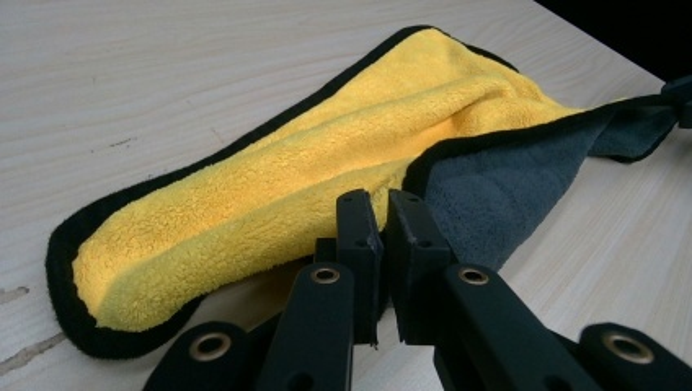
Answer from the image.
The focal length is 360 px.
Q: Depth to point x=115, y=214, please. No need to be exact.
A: It's about 14 centimeters away.
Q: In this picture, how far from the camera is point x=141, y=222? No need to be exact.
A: 13 centimeters or so.
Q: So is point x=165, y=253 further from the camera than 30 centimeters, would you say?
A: No.
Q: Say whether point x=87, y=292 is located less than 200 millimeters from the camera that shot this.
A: Yes.
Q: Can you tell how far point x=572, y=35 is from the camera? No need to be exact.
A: About 47 centimeters from the camera.
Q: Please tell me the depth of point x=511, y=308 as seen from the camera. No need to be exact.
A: 6 centimeters, roughly.
